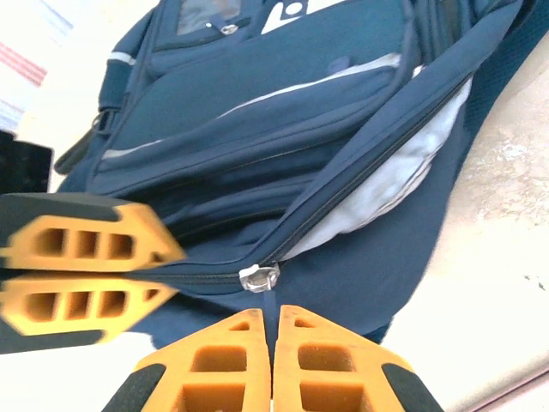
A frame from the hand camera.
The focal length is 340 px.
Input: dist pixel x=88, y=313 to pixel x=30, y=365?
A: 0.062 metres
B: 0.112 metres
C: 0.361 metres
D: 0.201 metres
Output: C
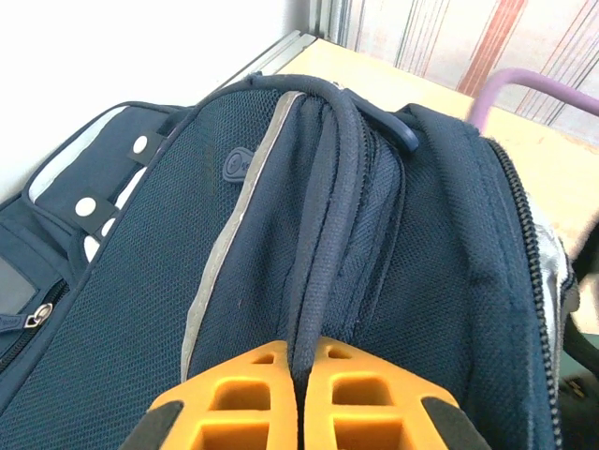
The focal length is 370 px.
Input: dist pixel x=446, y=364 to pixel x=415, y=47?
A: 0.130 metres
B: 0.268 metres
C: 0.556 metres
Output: C
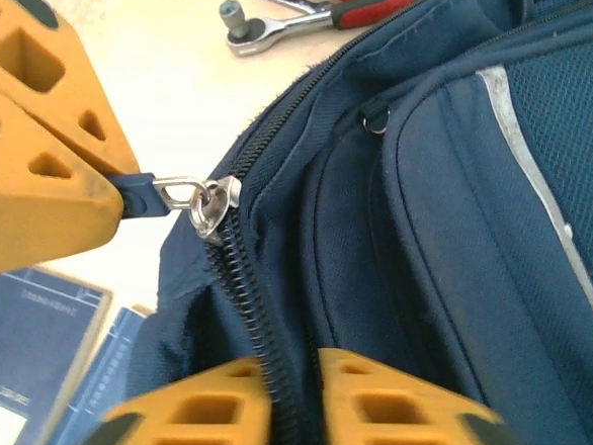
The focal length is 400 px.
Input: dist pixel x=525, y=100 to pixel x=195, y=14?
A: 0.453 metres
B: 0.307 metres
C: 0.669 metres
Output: B
